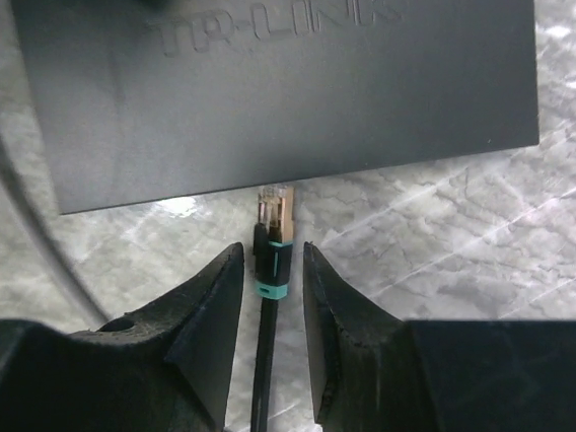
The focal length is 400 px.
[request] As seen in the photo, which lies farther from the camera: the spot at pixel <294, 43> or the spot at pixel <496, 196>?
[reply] the spot at pixel <496, 196>
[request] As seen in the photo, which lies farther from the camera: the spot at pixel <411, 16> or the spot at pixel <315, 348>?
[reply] the spot at pixel <411, 16>
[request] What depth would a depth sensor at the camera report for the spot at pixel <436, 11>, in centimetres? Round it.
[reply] about 12 centimetres
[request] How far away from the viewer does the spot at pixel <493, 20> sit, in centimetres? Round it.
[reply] about 12 centimetres
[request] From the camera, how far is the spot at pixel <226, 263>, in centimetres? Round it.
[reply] about 12 centimetres
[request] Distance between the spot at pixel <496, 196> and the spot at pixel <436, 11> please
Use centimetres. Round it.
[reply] about 8 centimetres
